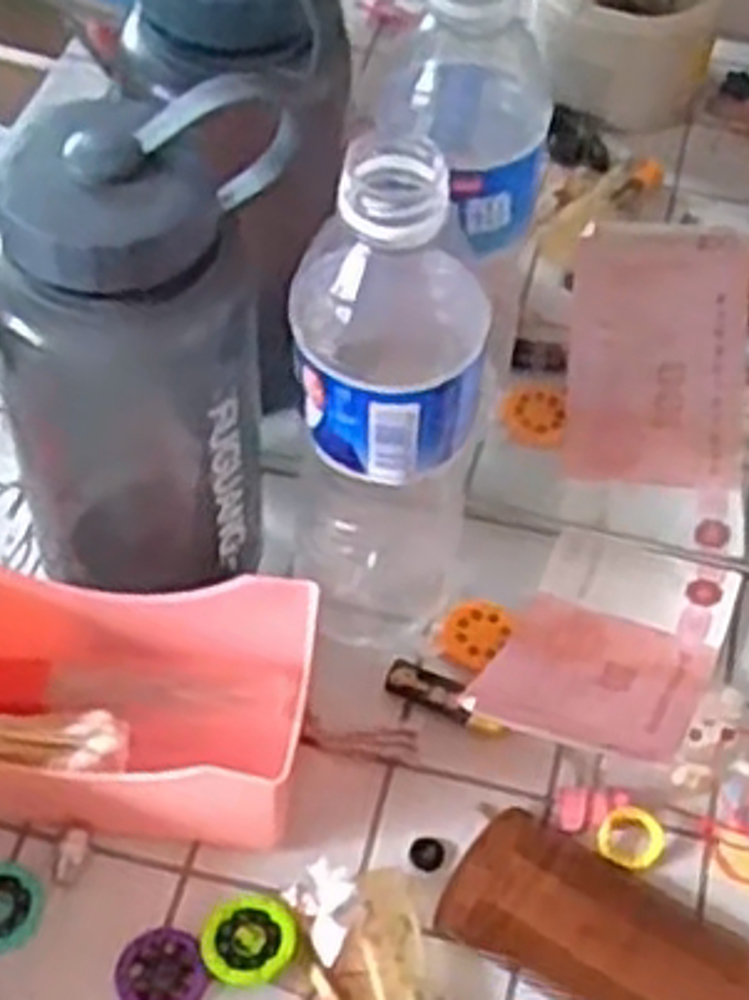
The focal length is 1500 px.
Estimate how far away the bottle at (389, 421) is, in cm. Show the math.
Opposite edges: (389, 136), (389, 647)
Physical size: about 17.4 cm
Size in pixels = 647 - 136 = 511 px
Distance from the camera = focal length * physical size / size in pixels = 1500 * 17.4 / 511 = 51.1 cm
